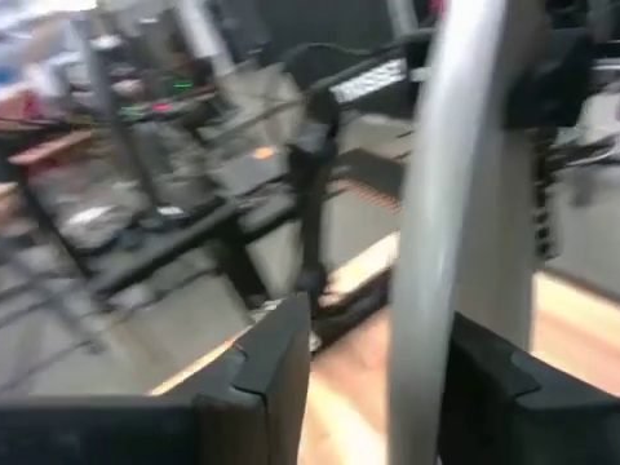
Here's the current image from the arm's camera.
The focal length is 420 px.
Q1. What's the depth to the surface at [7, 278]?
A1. I'd estimate 2937 millimeters.

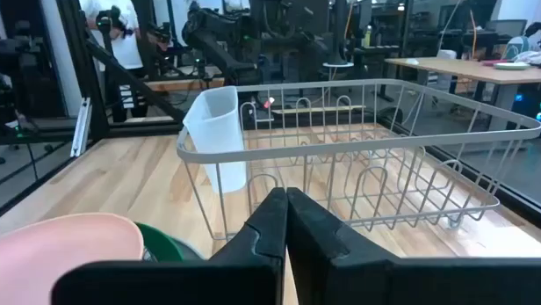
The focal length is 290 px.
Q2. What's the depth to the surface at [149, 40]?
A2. I'd estimate 2025 millimeters.

